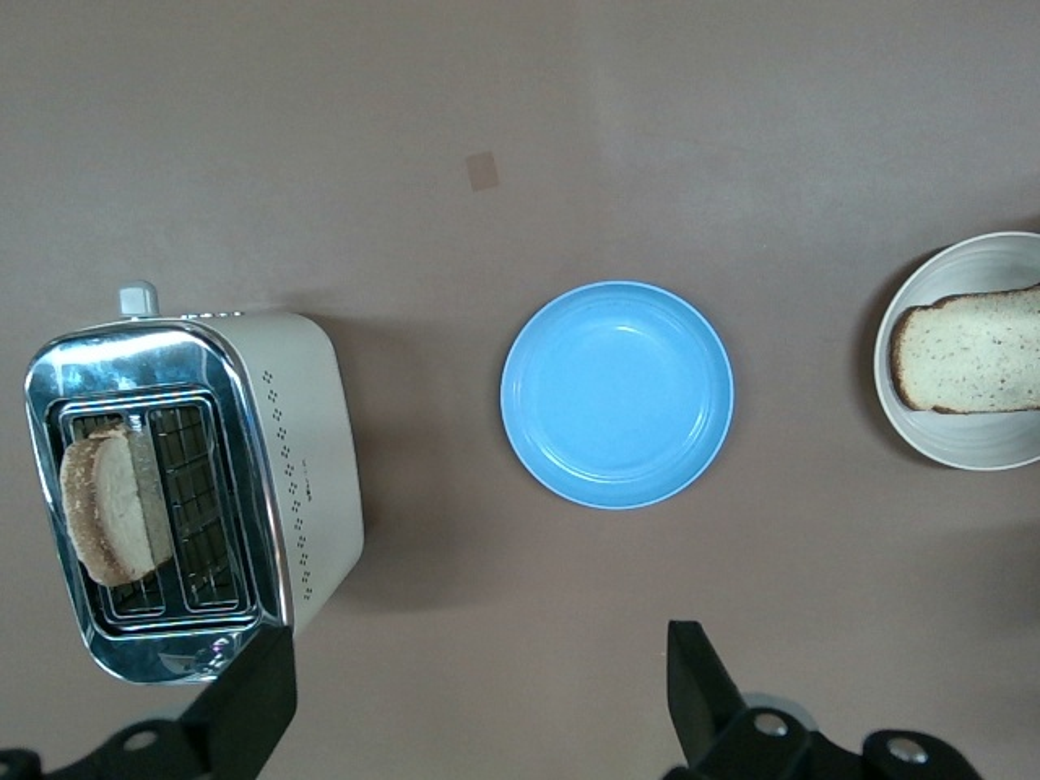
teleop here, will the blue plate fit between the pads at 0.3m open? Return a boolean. True
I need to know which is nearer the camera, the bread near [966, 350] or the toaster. toaster
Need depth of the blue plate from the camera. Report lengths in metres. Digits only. 0.553
